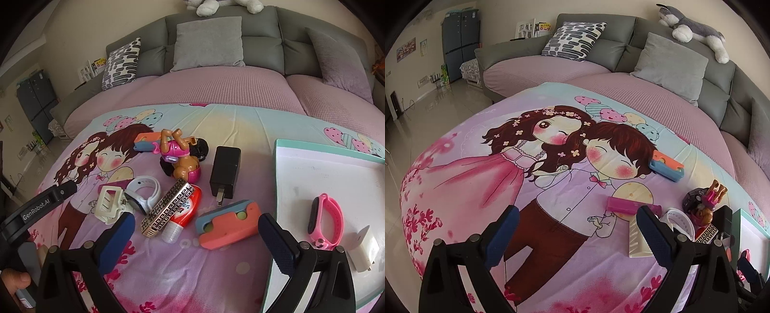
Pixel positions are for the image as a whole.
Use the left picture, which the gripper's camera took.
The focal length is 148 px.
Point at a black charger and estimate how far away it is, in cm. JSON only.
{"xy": [226, 172], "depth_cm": 15.9}
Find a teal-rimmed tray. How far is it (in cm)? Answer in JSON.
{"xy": [276, 173], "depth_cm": 14.7}
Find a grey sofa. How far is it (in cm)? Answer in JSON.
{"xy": [261, 52], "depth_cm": 56.2}
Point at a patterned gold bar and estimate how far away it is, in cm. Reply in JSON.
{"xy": [166, 208], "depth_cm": 15.2}
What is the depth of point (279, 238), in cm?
7.2
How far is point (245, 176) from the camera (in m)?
0.190
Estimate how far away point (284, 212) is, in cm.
14.4
